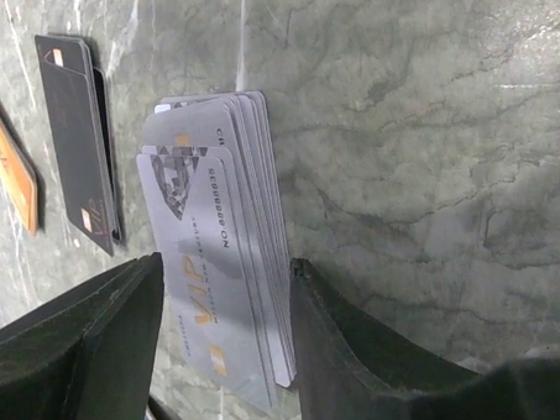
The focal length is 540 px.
To centre the black card at (x=77, y=114) in the next shot, should the wrist yaw right or left?
left
If the photo were rotated a quarter turn counterclockwise, would the black card at (x=77, y=114) end up nearer the top or bottom?
bottom
Consider two claims. First: the orange card at (x=11, y=166) is farther from the lens than the black card at (x=77, y=114). Second: the black card at (x=77, y=114) is farther from the lens than the orange card at (x=11, y=166). Which one is wrong, the second claim or the first claim?
the second claim
